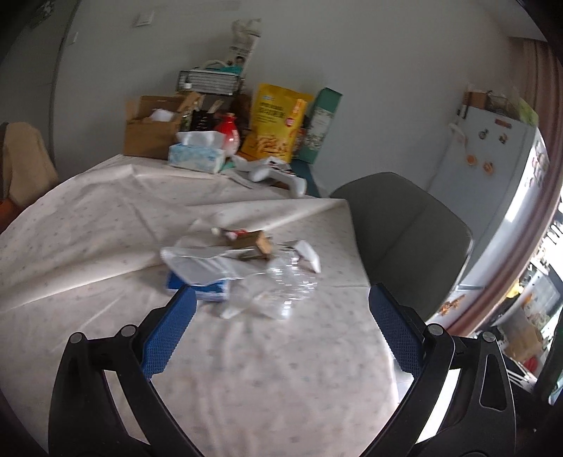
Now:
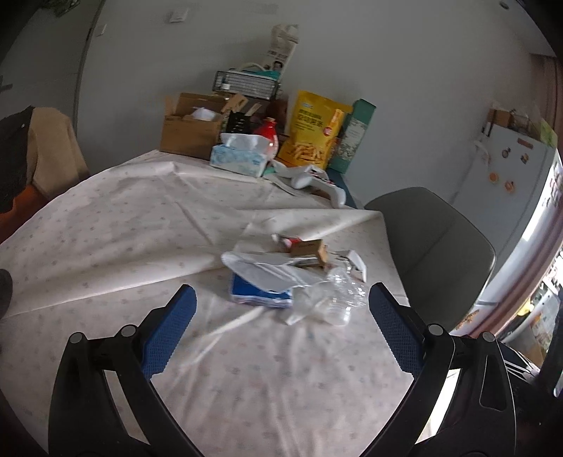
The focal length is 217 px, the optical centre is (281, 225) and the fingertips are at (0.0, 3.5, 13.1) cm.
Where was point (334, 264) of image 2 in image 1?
[274, 255]
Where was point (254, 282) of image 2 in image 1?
[184, 276]
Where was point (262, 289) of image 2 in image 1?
[189, 282]
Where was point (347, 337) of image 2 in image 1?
[291, 332]
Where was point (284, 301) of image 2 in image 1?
[217, 295]
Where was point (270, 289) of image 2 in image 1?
[197, 282]
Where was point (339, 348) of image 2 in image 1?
[280, 344]
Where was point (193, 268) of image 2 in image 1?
[136, 265]
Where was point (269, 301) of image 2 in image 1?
[203, 295]
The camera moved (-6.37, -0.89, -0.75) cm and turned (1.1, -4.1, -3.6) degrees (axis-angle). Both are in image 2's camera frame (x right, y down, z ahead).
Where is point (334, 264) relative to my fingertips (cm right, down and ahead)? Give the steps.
Match in image 1: (274, 255)
Lens distortion: small
Corrected for the turn = (274, 255) rotated by (-1.1, 4.1, 3.6) degrees = (288, 259)
Disparity in x = 288 - 334 = -46 px
Pixels from centre = 288 - 281 = 7 px
Depth = (focal length * move right - pixels from centre * move ahead) / disparity = (217 * (-6.37) - 7 * (-0.75)) / (-46) = (-1382.29 - (-5.25)) / (-46) = -1377.04 / (-46) = 29.9 cm
Right of the camera ≈ 7.5 cm
Down from the camera ≈ 5.6 cm
From the fingertips = (right, down, depth) - fingertips = (7.5, 5.6, 29.9) - (0.0, 3.5, 13.1) = (7.5, 2.1, 16.8) cm
Between the fingers? no
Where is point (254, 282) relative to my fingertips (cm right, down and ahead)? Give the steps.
Match in image 1: (184, 276)
Lens distortion: too large to triangulate
Estimated depth ≈ 22.1 cm
Right of the camera ≈ -2.9 cm
Down from the camera ≈ 6.1 cm
From the fingertips = (right, down, depth) - fingertips = (-2.9, 6.1, 22.1) - (0.0, 3.5, 13.1) = (-2.9, 2.6, 9.0) cm
Between the fingers? no
